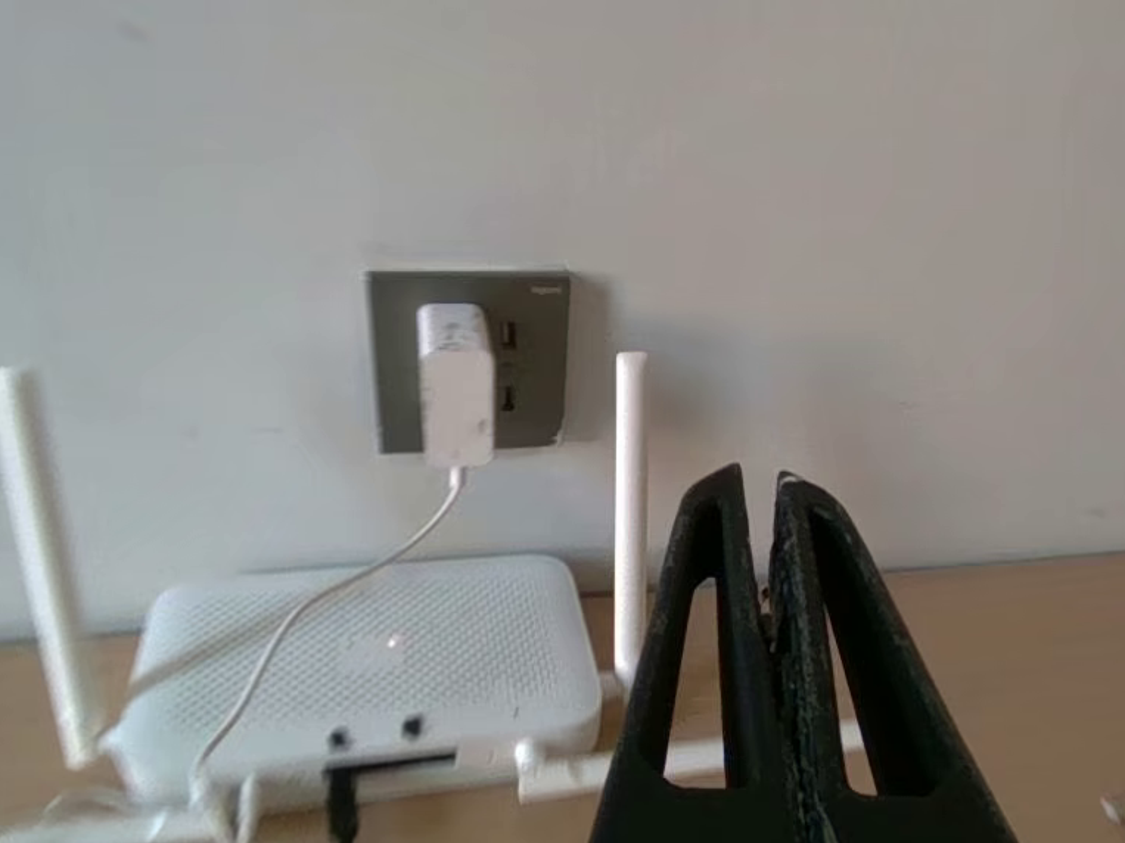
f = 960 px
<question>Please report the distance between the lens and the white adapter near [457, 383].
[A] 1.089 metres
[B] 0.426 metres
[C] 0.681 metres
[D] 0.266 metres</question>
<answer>B</answer>
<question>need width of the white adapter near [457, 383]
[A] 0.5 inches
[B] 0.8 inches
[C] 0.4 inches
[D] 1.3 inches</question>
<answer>D</answer>
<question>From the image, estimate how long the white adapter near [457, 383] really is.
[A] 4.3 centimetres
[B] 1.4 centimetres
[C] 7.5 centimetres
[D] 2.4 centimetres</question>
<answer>C</answer>
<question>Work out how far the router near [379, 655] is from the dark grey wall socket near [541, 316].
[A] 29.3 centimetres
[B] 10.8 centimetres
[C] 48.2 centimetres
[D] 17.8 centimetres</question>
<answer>D</answer>
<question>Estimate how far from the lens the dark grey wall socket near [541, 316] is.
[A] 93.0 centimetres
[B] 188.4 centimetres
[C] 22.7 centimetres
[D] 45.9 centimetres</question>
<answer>D</answer>
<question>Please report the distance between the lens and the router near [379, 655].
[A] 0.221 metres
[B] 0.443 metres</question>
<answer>B</answer>
